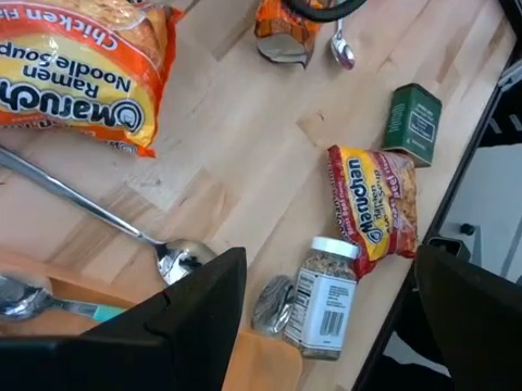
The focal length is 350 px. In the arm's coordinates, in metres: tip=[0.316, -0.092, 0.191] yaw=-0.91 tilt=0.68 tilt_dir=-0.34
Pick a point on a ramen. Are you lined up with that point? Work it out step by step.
Ramen: pixel (53, 71)
Spot straight below the gripper: (171, 222)
Gap right in the picture ≈ -0.076 m
Gap up in the picture ≈ 0.092 m
Picture right, in the arm's axes = (cos(yaw), sin(yaw)) = (cos(-0.91), sin(-0.91)) = (0.614, -0.790)
Picture up, in the arm's axes = (-sin(yaw), cos(yaw)) = (0.790, 0.614)
Move = gap right × picture right + gap up × picture up = -0.076 × (0.614, -0.790) + 0.092 × (0.790, 0.614) = (0.026, 0.117) m
Goal = tip + move = (0.316, -0.092) + (0.026, 0.117) = (0.342, 0.025) m
Length of the move = √(0.026² + 0.117²) = 0.120 m
Lined up (within 0.02 m)? 0.120 ≥ 0.02, so no
